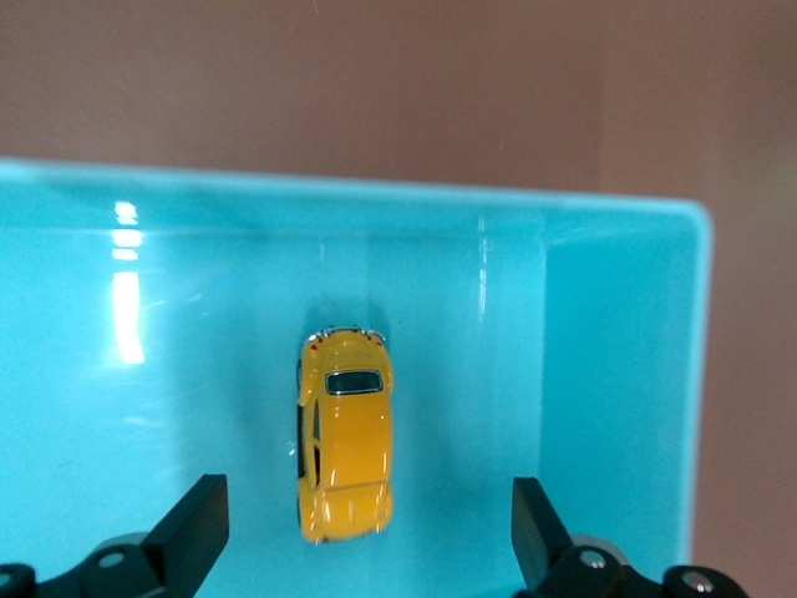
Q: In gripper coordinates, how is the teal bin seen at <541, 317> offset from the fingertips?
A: right by 0.093 m; up by 0.044 m; forward by 0.127 m
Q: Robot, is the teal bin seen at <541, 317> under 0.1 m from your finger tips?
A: no
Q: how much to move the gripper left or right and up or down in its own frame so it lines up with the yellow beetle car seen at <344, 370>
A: left by 0.015 m; up by 0.029 m
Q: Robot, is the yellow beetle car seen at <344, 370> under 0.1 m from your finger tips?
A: yes
